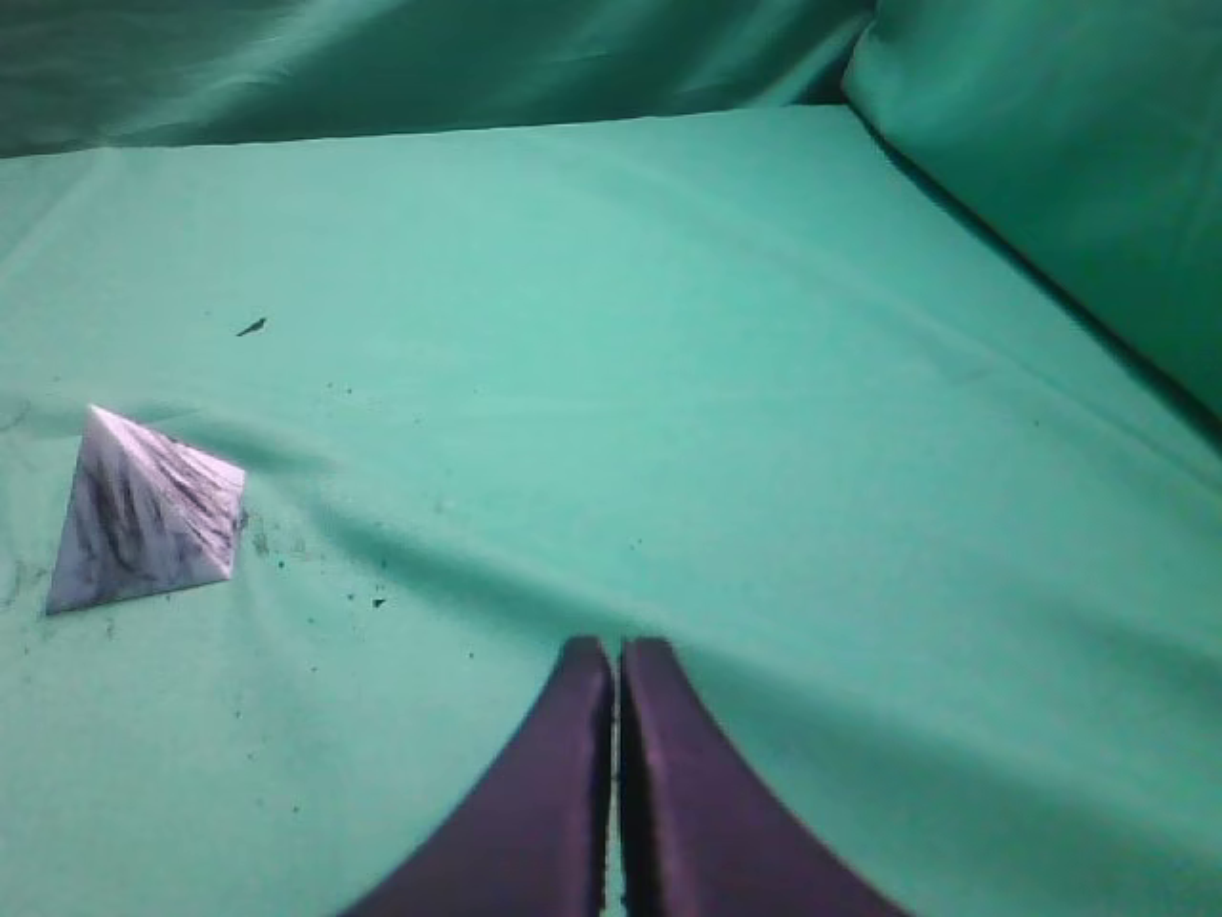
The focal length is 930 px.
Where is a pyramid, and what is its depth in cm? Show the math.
Location: (140, 512)
Opposite edges: (68, 509), (238, 545)
Size in pixels = sqrt((238 - 68)^2 + (545 - 509)^2) = 174 px
Actual size: about 6.0 cm
Depth = focal length * actual size / size in pixels = 930 * 6.0 / 174 = 32.1 cm
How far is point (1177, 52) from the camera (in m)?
0.311
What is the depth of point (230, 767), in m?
0.254
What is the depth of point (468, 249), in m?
0.461
